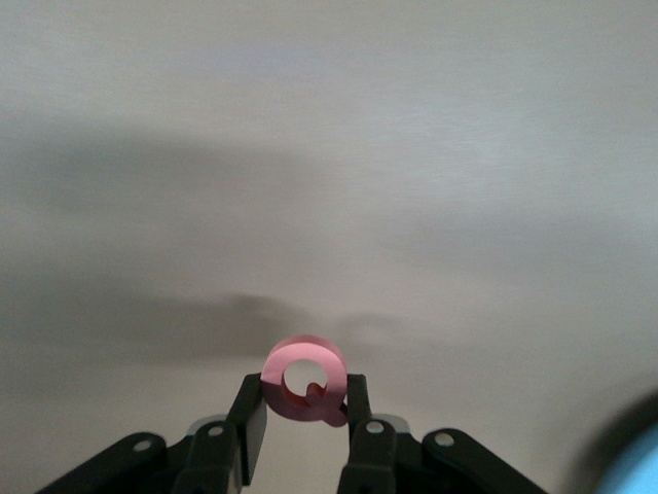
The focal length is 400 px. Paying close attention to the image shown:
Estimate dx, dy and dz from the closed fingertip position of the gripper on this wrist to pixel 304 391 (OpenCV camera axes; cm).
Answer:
(-0.4, 1.9, 5.6)

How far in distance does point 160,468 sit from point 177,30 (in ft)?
0.559

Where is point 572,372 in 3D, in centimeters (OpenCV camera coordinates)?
(14.5, 7.4, 23.7)

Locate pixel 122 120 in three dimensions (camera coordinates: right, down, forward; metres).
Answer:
(-0.095, -0.058, 0.180)

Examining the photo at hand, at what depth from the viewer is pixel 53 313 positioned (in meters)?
0.196

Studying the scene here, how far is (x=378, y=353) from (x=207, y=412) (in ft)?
0.327

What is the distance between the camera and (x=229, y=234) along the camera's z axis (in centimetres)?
19.6

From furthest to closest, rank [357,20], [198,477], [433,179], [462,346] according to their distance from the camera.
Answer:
[462,346] > [433,179] > [357,20] > [198,477]

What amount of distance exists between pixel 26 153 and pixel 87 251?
1.98 inches

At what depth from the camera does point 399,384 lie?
0.226 metres

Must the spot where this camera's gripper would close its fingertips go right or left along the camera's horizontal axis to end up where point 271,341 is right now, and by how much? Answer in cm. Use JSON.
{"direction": "left", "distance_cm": 2.1}

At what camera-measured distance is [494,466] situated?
97 millimetres

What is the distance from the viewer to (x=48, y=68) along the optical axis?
17.2 cm

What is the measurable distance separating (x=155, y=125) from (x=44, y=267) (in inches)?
3.46

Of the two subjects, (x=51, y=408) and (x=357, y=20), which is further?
(x=51, y=408)

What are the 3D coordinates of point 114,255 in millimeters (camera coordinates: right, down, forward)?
(-106, 3, 193)

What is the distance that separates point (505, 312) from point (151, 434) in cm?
18.6

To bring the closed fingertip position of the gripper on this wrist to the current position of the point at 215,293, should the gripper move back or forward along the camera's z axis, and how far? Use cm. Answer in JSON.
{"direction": "forward", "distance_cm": 3.8}

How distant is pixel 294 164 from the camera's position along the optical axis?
0.630 ft

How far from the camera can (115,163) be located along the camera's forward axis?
183mm

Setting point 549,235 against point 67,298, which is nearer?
point 67,298

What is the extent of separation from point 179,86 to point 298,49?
5.7 centimetres

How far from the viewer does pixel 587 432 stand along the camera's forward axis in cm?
24.9

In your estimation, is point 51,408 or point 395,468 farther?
point 51,408

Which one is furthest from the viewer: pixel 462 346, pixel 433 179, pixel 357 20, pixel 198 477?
pixel 462 346

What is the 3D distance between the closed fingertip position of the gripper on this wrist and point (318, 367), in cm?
5.4

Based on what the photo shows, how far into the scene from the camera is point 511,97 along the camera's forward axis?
0.196m
